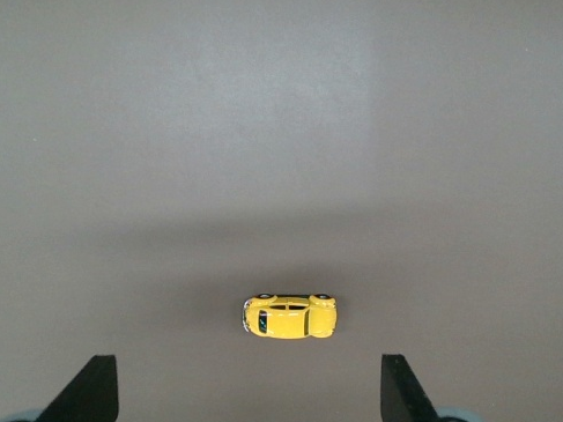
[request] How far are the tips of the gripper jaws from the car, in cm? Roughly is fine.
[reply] Distance is 34 cm.
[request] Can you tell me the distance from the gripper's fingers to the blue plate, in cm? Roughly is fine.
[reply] The camera can't see the blue plate from here.
